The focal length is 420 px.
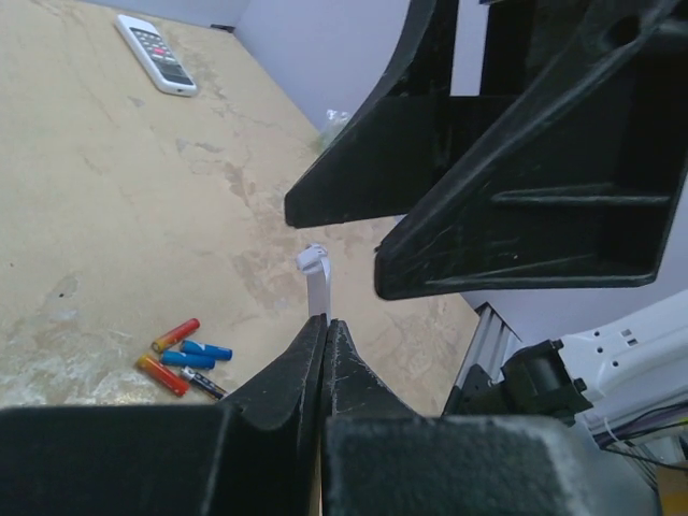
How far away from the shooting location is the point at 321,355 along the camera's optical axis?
4.24 inches

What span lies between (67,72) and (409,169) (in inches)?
18.02

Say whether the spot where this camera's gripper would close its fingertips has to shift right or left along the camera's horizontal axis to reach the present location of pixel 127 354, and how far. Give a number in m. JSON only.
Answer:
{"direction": "left", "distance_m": 0.161}

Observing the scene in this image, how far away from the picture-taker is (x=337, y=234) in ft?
1.982

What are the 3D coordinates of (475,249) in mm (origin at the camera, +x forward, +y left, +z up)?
(108, -32, 3)

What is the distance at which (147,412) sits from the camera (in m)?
0.034

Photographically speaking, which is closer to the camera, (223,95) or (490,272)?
(490,272)

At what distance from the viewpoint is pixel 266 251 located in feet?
1.592

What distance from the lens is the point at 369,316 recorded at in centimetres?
53.8

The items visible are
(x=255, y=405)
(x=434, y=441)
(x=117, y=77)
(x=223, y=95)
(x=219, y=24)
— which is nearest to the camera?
(x=434, y=441)

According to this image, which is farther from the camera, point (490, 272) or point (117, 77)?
point (117, 77)

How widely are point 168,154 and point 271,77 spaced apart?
15.29 inches

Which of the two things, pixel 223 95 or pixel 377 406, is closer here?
pixel 377 406

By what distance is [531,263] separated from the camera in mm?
118

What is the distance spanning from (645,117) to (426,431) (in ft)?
0.385

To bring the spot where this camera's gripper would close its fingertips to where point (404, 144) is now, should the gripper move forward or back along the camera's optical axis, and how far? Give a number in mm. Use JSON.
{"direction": "forward", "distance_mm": 23}

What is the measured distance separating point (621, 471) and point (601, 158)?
0.812 meters

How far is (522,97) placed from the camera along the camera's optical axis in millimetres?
106

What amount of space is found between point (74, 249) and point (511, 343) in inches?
26.77

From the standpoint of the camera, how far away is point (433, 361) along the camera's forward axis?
573mm

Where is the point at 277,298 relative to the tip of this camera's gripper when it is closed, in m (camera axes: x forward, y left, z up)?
(0.303, 0.070, -0.015)

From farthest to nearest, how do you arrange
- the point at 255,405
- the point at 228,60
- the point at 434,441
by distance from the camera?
the point at 228,60, the point at 255,405, the point at 434,441

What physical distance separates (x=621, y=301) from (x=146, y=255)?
71.1cm

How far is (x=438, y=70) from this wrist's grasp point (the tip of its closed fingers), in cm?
11.2

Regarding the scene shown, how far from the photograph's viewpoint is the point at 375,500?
2.9cm

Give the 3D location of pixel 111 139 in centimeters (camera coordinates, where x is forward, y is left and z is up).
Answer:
(43.0, 24.9, 12.7)

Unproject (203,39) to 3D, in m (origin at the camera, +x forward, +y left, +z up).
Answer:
(0.699, 0.248, 0.374)
